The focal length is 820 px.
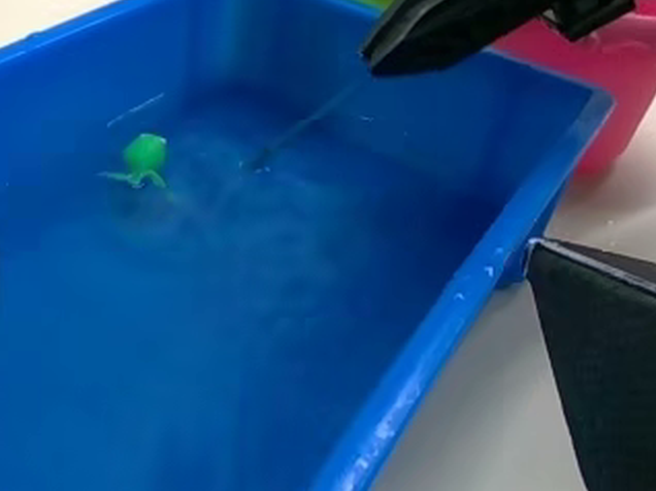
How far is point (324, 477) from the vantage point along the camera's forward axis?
6.78 inches

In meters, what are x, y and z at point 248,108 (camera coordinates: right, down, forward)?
(-0.042, -0.070, 0.415)

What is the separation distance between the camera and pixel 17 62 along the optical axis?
0.964 feet

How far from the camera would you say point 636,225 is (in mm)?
425

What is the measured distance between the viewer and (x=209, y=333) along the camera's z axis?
28.8 cm

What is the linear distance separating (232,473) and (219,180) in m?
0.159

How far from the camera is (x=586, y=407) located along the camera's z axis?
0.301ft

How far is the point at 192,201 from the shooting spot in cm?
35.0

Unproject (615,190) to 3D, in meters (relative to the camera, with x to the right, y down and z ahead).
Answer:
(0.151, -0.029, 0.448)

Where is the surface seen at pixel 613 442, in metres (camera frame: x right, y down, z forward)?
(0.028, 0.020, 0.086)

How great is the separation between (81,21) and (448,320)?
0.206m

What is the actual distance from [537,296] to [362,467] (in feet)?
0.277

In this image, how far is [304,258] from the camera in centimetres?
33.1

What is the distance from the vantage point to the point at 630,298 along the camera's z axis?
0.271 feet

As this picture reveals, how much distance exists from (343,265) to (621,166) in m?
0.216

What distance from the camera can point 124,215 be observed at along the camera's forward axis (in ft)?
1.092

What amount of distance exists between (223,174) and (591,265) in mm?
294
